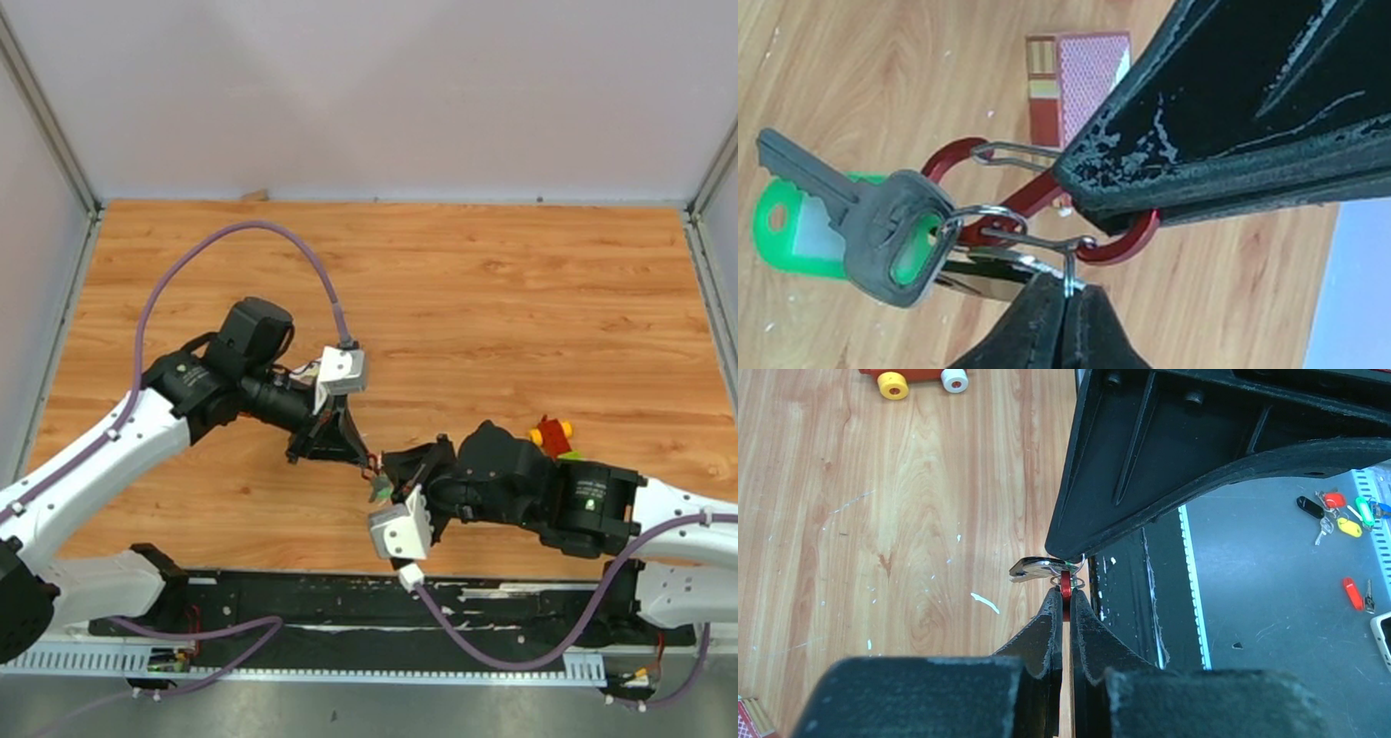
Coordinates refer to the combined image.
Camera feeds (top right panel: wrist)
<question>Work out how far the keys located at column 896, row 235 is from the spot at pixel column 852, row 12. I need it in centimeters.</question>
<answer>21.1 centimeters</answer>
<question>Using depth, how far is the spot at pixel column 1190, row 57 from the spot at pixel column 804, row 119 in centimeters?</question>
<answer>22.4 centimeters</answer>
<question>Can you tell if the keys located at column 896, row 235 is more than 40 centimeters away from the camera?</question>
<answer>No</answer>
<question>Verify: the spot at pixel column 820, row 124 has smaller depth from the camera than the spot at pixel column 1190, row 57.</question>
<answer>No</answer>
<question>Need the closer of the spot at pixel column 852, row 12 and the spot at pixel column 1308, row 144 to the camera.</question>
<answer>The spot at pixel column 1308, row 144</answer>
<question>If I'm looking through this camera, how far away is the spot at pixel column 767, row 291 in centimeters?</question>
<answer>32.3 centimeters</answer>
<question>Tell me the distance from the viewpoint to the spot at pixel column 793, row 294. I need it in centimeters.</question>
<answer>33.2 centimeters</answer>
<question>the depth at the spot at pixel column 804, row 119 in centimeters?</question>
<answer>32.9 centimeters</answer>
